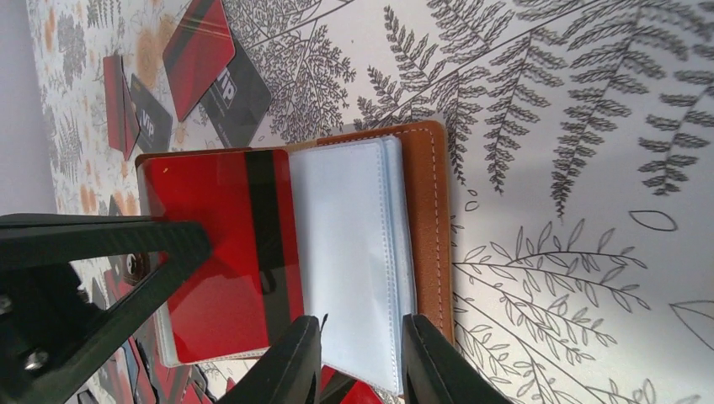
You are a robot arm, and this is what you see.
- If the red card at pixel [221, 189] were shoved to the left across the picture, would it head toward the middle or the edge?
- The edge
- Suppose the lens faces north horizontally: is the red card at pixel [221, 189] more to the west or east of the image centre?
- West
- Suppose a lens blur is added that grows stronger with distance from the camera. Which of the black card at pixel [155, 118] or the red card at pixel [221, 189] would be less blurred?
- The red card
- When rendering a z-buffer whose values increase with distance from the camera, which has the smaller value, the black card at pixel [155, 118] or the red card at pixel [221, 189]?
- The red card
- If this photo were rotated 180 degrees, which would then sit nearer the top edge, the red card at pixel [221, 189] or the black card at pixel [155, 118]?
- The red card
